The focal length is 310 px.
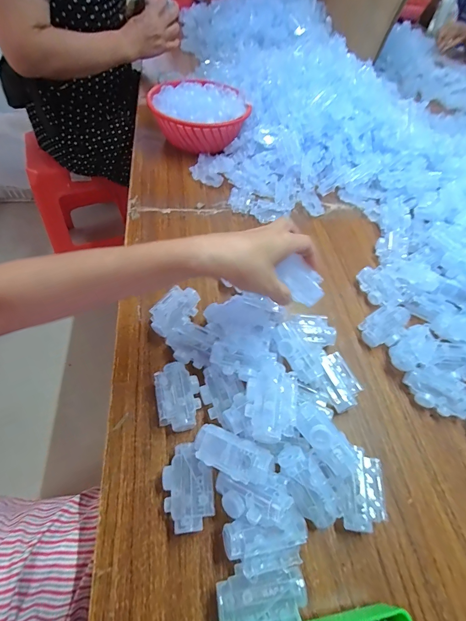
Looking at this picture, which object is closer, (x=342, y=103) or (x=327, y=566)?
(x=327, y=566)

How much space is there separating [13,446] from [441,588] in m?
1.08

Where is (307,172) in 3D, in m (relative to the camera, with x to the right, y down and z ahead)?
(0.138, -0.259, 0.565)

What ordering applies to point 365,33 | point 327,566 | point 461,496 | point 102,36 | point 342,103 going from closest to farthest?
point 327,566, point 461,496, point 342,103, point 102,36, point 365,33

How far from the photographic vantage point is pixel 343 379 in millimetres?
352

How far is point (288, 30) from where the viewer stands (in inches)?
35.84

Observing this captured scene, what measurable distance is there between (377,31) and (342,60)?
0.900 feet

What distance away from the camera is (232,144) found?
0.60m

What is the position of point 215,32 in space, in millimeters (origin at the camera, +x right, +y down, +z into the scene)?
(-53, -841, 897)

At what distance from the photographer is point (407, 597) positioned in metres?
0.28

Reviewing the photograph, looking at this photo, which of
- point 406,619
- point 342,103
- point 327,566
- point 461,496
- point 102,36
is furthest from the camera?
point 102,36

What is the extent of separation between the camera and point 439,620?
270mm

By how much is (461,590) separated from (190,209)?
56.1 cm

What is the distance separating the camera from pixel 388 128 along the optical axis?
573 millimetres

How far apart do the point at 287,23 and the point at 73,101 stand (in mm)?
710

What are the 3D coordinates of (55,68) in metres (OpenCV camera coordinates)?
(-0.387, -0.528, 0.648)

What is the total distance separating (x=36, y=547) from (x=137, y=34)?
0.94m

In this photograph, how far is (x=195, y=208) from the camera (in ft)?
1.74

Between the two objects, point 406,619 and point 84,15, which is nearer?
point 406,619

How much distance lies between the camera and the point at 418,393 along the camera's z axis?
0.36m

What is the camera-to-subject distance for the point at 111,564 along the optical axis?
27.0 centimetres

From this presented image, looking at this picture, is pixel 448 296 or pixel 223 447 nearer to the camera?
pixel 223 447

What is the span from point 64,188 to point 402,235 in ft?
3.10
